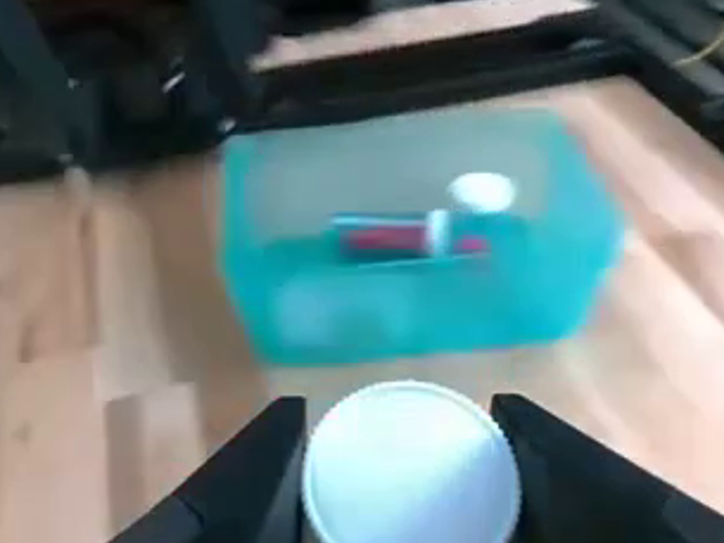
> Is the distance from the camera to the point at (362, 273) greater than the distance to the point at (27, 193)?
no
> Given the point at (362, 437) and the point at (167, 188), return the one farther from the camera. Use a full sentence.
When the point at (362, 437) and the point at (167, 188) are compared by camera distance, the farther is the point at (167, 188).
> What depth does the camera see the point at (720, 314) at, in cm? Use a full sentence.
Along the camera's viewing axis, the point at (720, 314) is 39.0 cm out.
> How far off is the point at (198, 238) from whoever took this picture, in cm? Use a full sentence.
The point at (198, 238) has a depth from the camera of 45.4 cm.
